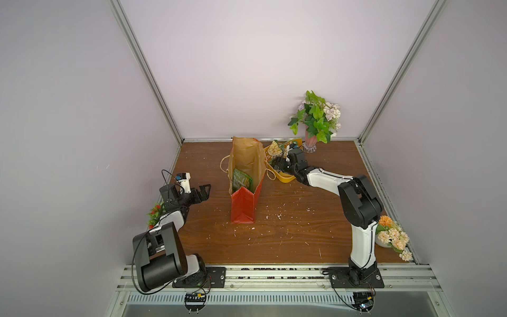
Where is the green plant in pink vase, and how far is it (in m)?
(319, 117), 0.903 m
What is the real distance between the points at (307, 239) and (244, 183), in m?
0.40
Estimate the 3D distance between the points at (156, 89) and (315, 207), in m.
1.00
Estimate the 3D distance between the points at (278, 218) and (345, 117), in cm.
70.7
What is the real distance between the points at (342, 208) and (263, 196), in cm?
47.3
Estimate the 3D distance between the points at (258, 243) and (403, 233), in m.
0.57
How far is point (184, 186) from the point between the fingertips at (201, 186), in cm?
11.2
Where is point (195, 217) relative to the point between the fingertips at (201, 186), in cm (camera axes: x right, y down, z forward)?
-3.4, 15.2, 1.3
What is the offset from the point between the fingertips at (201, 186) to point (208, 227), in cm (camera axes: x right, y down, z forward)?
4.1, 18.3, -3.1
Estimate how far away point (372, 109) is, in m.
1.09
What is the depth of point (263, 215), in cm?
91.5
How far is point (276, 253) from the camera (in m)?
0.81
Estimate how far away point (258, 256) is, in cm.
80.5
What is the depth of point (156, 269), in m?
0.42
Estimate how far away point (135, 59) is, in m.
0.85
